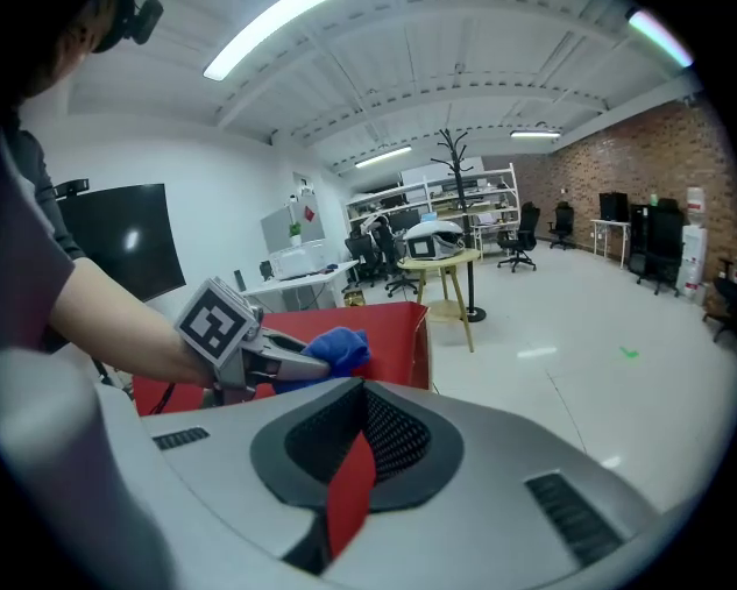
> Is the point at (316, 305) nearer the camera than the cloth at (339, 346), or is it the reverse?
Pretty sure it's the cloth at (339, 346).
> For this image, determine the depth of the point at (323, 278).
Close to 113 cm.
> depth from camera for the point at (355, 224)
About 414 cm from the camera.
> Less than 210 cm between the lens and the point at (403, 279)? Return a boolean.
False
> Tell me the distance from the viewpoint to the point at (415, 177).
I'd estimate 437 cm.
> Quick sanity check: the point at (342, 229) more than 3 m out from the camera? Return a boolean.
True
